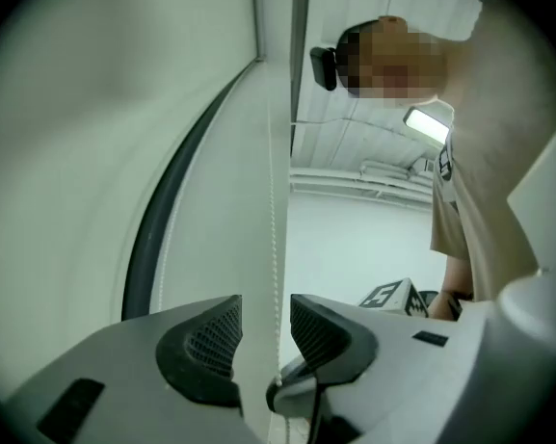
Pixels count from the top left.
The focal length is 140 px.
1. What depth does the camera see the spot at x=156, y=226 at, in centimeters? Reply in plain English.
Seen from the camera, the spot at x=156, y=226 lies at a depth of 22.2 cm.
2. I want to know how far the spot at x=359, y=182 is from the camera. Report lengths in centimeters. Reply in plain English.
The camera is separated from the spot at x=359, y=182 by 182.9 cm.
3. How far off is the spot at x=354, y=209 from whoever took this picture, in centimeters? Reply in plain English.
Relative to the camera, the spot at x=354, y=209 sits at a depth of 211.7 cm.
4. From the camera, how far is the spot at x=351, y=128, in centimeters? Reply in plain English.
The spot at x=351, y=128 appears at a camera distance of 146.1 cm.
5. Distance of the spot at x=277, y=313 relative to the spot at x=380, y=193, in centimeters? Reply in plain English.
A string stretched from the spot at x=380, y=193 to the spot at x=277, y=313 would measure 250.9 cm.
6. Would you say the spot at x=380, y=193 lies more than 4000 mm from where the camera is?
No
